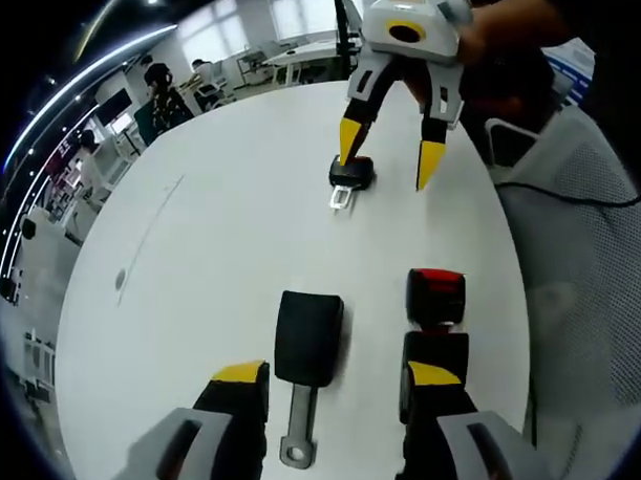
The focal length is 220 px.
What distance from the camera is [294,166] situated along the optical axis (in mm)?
318

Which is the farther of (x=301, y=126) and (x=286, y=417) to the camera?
(x=301, y=126)

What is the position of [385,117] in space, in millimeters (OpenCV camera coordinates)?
(119, -234, 365)

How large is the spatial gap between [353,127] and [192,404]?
1.056 feet

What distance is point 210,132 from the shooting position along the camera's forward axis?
1.639 feet

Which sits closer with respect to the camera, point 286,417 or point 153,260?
point 286,417

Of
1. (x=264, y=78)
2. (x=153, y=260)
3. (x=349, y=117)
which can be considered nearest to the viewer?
(x=349, y=117)

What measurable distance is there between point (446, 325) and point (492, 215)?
0.162m

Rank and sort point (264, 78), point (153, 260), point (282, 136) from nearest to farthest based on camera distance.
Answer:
point (153, 260)
point (282, 136)
point (264, 78)

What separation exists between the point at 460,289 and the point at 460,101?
16.3 cm

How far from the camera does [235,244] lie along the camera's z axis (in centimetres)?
25.7

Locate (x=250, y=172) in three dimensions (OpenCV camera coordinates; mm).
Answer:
(-113, -109, 334)

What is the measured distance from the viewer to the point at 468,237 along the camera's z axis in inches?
8.02

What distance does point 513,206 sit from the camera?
206 mm

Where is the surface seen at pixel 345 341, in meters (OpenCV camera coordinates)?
(0.021, 0.086, 0.175)

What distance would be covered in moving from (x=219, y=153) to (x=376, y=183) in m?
0.327

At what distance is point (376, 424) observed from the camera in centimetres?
13.0

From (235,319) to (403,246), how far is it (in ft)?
0.610

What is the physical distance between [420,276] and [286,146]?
0.986 ft

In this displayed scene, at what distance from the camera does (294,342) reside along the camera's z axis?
0.508ft

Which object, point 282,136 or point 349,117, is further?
point 282,136

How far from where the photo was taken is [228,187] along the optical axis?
327 millimetres

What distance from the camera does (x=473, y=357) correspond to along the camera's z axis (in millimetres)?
140
